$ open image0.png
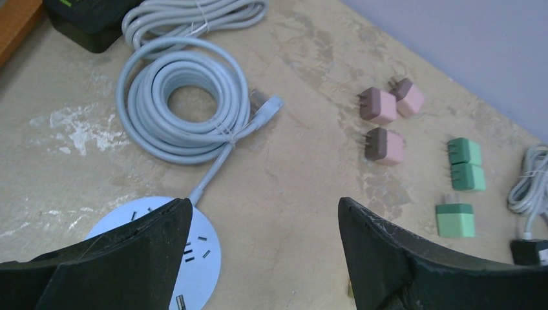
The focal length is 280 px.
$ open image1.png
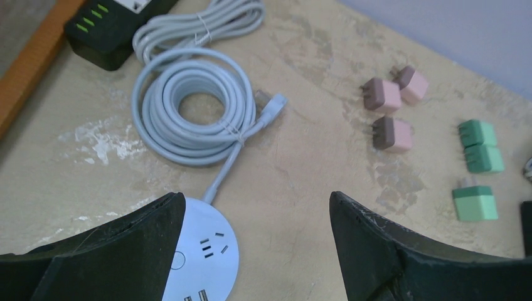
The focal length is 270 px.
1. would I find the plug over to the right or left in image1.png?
left
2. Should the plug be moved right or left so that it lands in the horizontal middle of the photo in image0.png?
left
